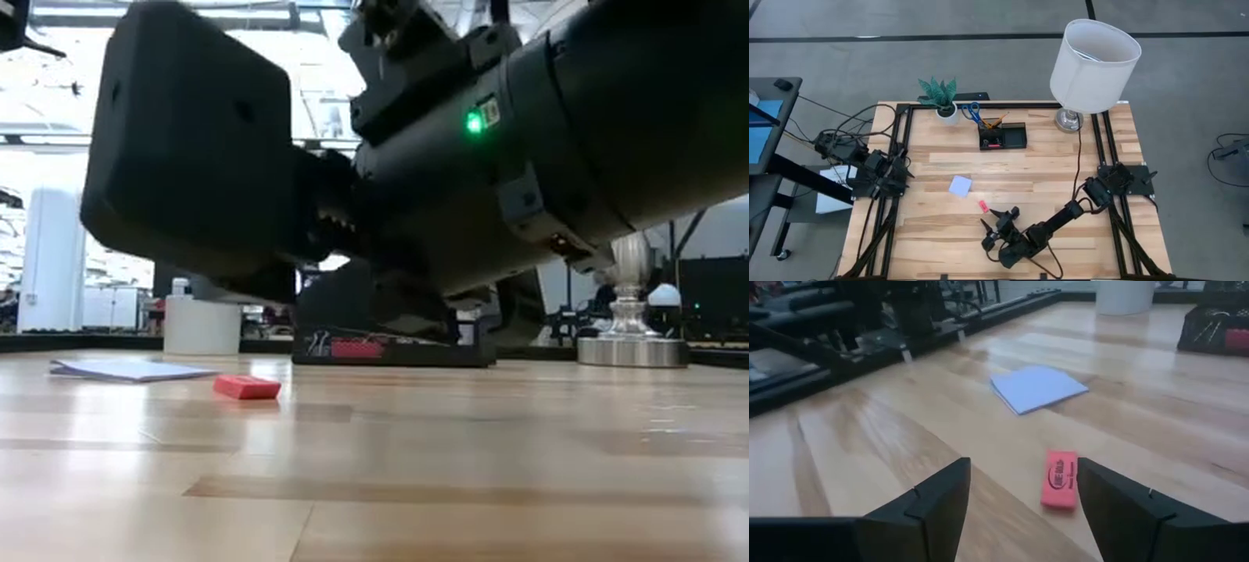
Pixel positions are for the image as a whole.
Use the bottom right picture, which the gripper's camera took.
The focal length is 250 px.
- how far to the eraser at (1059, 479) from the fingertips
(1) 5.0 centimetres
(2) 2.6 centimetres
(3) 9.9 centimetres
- 1
